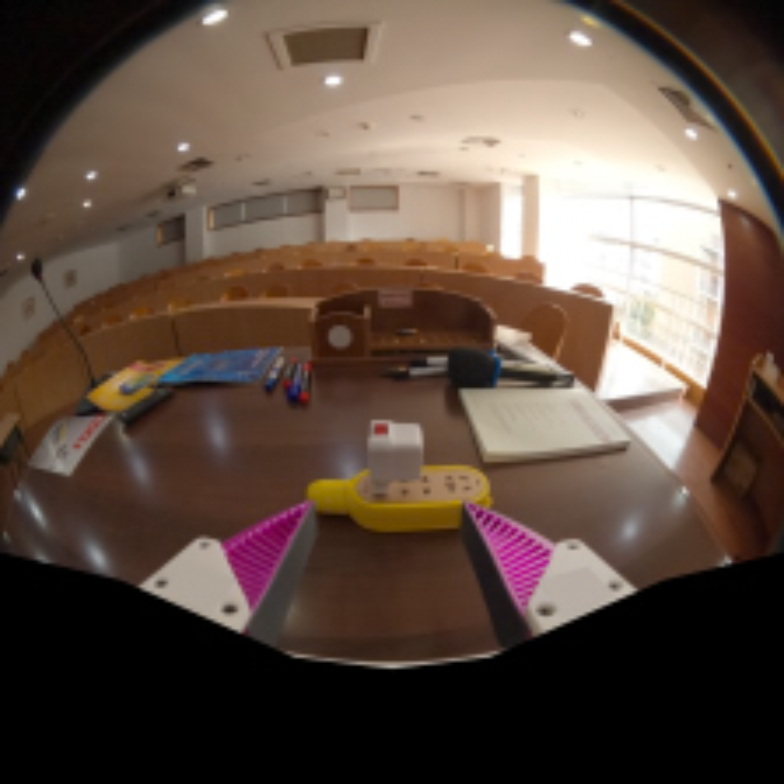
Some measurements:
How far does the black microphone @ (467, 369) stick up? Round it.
About 6cm.
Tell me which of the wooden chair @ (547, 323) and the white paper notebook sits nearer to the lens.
The white paper notebook.
